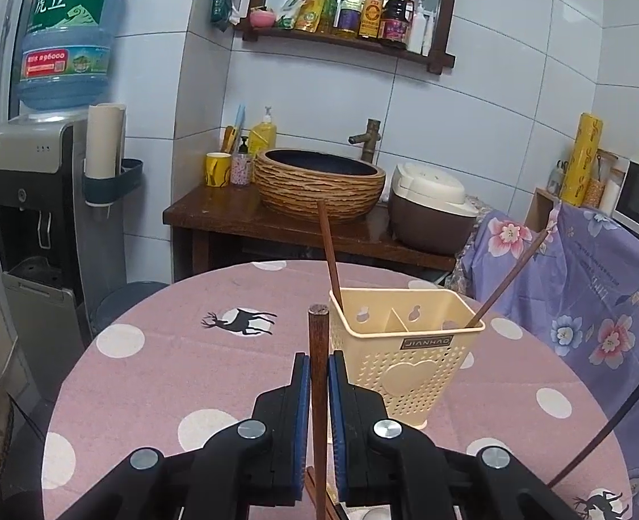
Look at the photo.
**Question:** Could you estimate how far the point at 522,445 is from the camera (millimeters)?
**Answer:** Somewhere near 346 millimeters.

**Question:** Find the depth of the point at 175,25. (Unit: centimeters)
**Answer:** I'd say 70.5 centimeters.

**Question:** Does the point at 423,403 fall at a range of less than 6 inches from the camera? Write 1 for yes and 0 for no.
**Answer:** 0

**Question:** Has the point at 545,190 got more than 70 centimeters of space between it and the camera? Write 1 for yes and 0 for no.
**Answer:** 1

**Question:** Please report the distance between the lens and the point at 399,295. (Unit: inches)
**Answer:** About 13.7 inches.

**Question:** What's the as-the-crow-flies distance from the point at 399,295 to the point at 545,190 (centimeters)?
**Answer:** About 129.6 centimeters.

